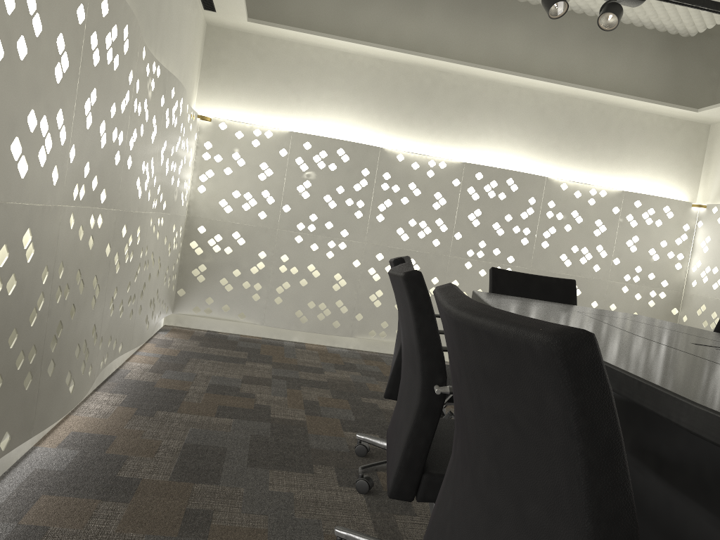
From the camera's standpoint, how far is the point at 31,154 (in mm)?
1409

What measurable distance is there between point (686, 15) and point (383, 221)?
7.58 feet

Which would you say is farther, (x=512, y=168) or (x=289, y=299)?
(x=512, y=168)

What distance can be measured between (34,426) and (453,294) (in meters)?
1.45

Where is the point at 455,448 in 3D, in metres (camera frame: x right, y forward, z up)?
(0.14, 0.91, -0.26)

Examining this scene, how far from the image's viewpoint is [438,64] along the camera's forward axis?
4.20 metres

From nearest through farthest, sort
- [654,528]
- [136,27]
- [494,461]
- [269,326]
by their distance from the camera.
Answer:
[494,461] → [654,528] → [136,27] → [269,326]

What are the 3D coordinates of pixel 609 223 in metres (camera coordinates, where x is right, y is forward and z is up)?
(1.78, 4.45, 0.33)

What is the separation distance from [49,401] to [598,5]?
12.7 feet

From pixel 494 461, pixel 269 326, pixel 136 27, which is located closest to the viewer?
pixel 494 461

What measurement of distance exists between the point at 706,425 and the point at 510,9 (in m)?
4.17

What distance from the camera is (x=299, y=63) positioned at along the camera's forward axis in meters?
4.21

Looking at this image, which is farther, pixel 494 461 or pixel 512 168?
pixel 512 168

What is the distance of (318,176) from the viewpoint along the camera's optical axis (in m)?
4.14

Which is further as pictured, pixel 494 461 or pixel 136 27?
pixel 136 27

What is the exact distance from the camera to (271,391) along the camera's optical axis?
298cm

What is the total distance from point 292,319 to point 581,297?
2.06m

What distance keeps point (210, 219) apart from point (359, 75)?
4.63ft

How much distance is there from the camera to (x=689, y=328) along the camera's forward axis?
2244mm

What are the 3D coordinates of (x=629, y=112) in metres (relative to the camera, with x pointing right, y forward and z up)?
(1.97, 4.56, 1.15)

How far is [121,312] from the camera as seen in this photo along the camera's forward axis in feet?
8.75

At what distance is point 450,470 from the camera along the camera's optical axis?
0.91 m

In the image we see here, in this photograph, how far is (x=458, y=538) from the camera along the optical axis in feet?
2.58
